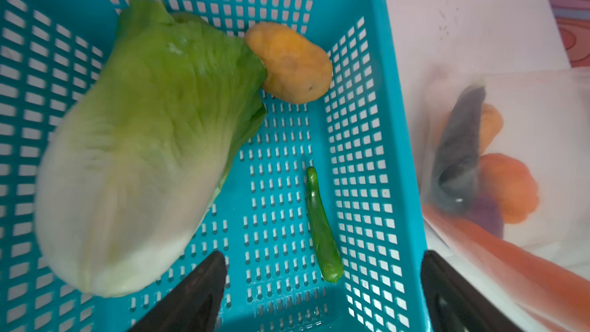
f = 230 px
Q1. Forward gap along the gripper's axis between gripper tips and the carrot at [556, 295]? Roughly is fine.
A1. Approx. 1 in.

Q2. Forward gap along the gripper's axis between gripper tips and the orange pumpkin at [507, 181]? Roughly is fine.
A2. Approx. 5 in.

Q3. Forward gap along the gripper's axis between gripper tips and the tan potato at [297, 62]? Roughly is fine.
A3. Approx. 6 in.

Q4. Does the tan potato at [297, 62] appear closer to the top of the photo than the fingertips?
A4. Yes.

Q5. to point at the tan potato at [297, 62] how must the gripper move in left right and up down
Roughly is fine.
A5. 1 in left, 2 in up.

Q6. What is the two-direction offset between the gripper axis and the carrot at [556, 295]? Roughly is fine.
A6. 6 in right, 3 in down.

